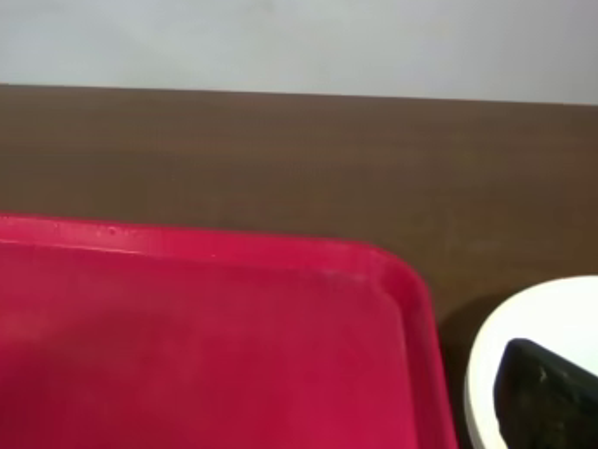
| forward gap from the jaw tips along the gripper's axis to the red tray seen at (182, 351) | 6.5 inches |
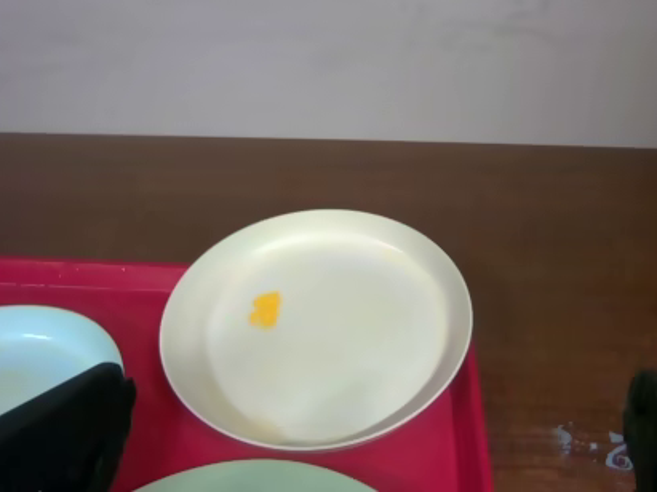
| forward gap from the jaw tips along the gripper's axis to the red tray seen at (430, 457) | 4.5 inches |
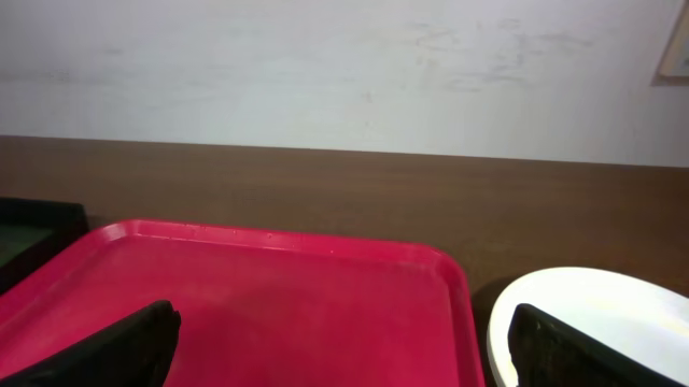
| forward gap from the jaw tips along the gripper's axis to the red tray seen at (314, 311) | 6.5 inches |
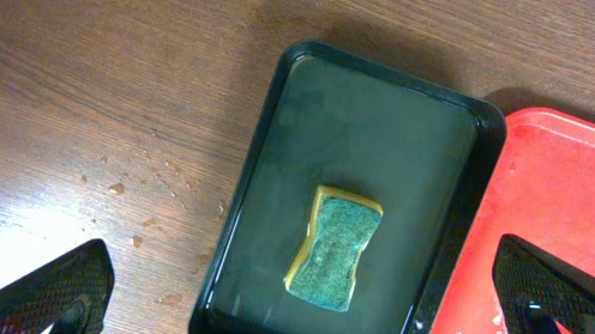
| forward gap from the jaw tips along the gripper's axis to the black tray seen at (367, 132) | 9.2 inches |
